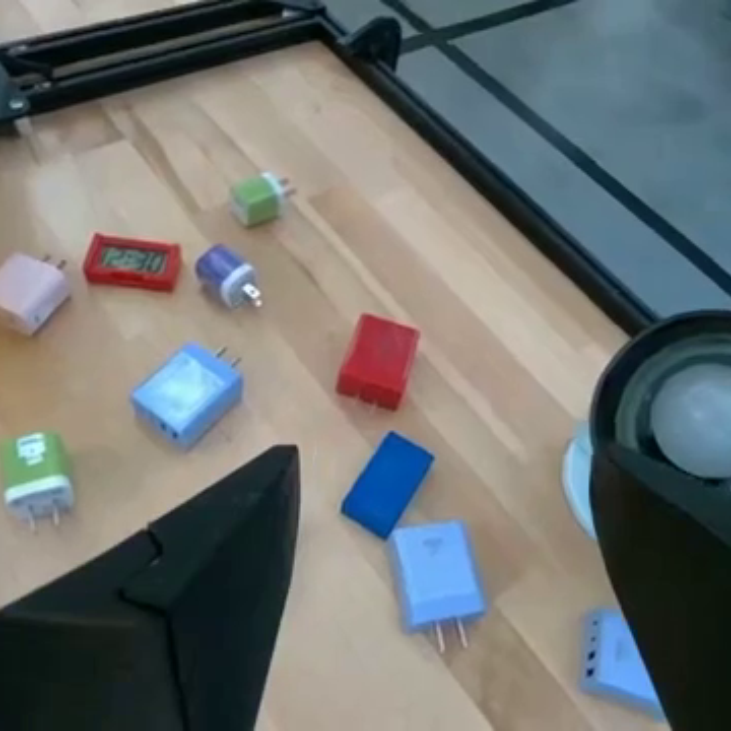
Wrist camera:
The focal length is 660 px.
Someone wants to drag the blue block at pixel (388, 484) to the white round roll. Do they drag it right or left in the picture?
Right
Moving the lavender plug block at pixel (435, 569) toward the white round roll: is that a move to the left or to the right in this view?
Right
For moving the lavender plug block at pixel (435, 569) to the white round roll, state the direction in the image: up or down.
Up
